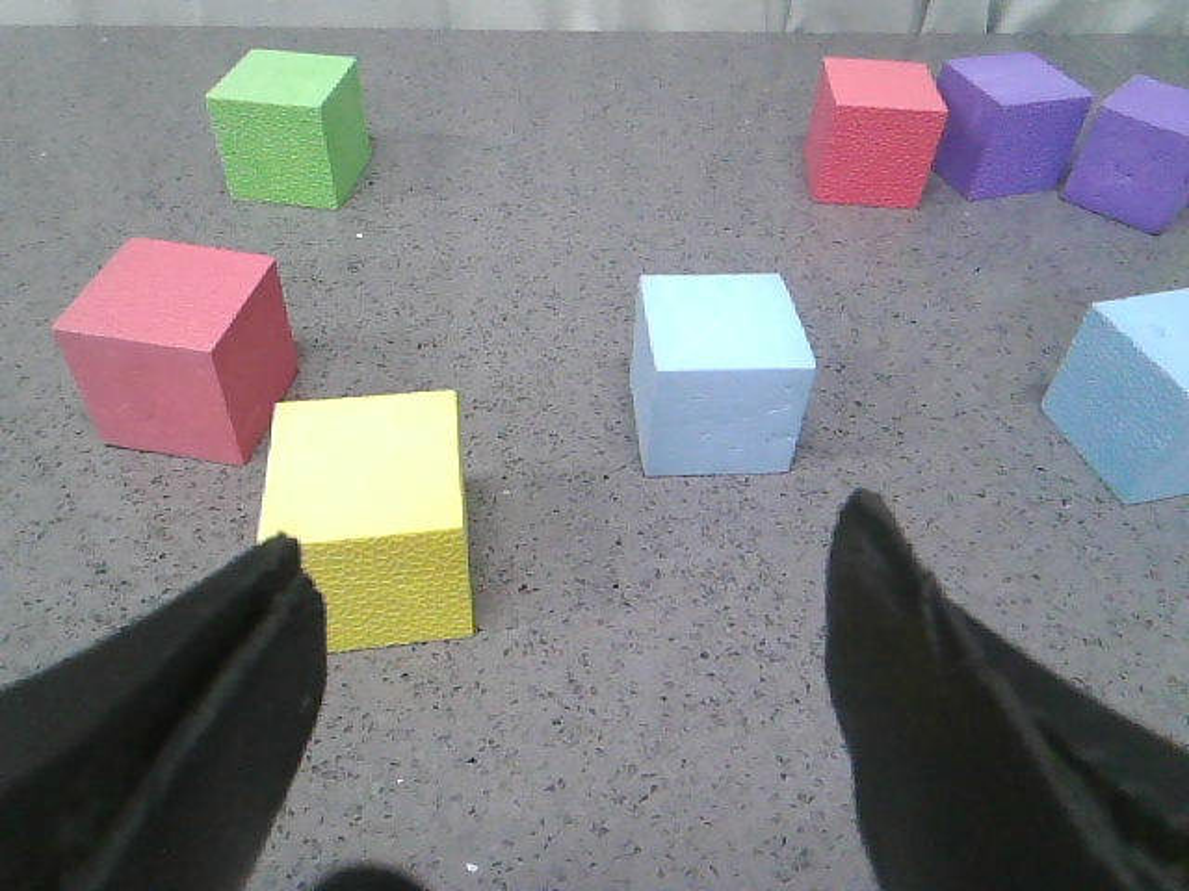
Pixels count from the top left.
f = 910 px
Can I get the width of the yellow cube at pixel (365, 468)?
60 millimetres
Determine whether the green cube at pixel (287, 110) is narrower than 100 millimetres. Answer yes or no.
yes
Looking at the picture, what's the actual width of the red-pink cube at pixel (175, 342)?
93 millimetres
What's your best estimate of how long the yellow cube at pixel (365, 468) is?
84 millimetres
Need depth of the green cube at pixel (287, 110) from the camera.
466 millimetres
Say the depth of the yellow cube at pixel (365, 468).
289 millimetres
